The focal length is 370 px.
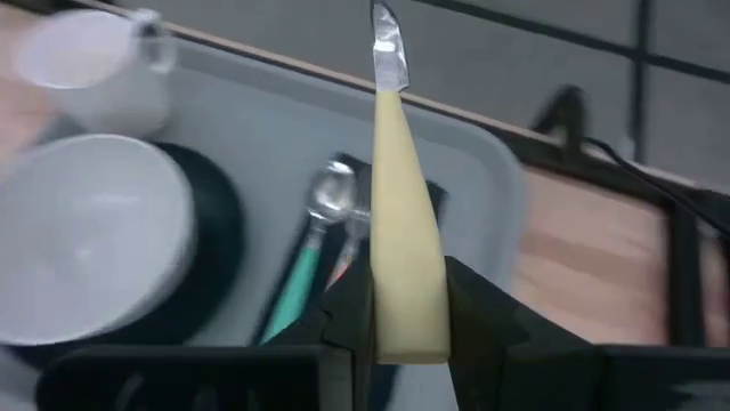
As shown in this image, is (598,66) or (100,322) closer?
(100,322)

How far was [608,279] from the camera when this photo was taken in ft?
1.082

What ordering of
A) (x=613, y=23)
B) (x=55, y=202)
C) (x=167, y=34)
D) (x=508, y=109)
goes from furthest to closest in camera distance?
(x=613, y=23) > (x=508, y=109) > (x=167, y=34) > (x=55, y=202)

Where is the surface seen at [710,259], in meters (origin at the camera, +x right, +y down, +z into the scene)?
(0.311, 0.047, 0.331)

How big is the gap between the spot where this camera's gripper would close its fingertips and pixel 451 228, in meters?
0.244

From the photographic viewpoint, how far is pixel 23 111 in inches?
15.19

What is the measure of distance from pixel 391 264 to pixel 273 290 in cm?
24.2

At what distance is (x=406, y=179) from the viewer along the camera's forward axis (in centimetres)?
10.7

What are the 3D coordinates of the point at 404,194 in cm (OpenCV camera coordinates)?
(1.1, -0.4, 10.4)

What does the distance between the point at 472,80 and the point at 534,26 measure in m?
0.502

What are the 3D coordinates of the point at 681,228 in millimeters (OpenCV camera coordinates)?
(295, 19, 342)

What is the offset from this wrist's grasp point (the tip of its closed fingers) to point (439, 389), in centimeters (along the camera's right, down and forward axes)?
(4.6, 12.2, 17.6)

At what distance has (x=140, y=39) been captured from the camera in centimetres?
32.1

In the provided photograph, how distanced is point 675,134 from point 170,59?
5.577ft

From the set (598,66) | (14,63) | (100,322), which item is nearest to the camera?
(100,322)

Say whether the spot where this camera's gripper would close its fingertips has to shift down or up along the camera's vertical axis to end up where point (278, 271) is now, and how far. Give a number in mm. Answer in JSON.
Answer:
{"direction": "down", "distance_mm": 36}

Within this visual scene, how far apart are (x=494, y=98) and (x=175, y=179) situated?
1310 mm

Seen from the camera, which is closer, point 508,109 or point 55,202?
point 55,202

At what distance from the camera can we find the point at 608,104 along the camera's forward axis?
4.600 ft

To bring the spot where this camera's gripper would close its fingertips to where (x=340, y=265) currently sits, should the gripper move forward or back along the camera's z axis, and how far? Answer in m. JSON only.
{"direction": "forward", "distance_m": 0.209}

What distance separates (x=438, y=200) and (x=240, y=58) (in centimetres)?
25.8

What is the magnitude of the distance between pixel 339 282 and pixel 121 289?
28.5cm

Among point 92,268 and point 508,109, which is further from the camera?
point 508,109

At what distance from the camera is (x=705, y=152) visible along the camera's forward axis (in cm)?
134.7

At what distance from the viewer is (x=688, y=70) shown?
60.65 inches

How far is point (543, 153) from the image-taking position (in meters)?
0.371

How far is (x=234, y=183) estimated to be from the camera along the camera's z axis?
355 mm
